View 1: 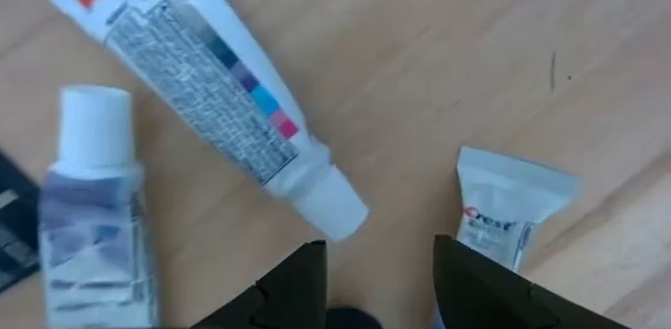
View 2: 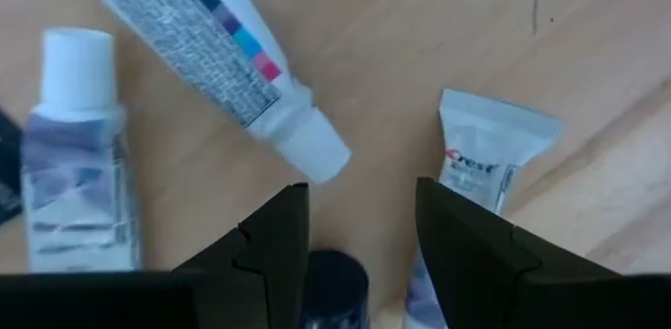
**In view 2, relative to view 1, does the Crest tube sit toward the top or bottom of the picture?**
Top

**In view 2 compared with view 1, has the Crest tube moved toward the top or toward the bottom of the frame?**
Toward the top

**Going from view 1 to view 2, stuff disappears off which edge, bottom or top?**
Top

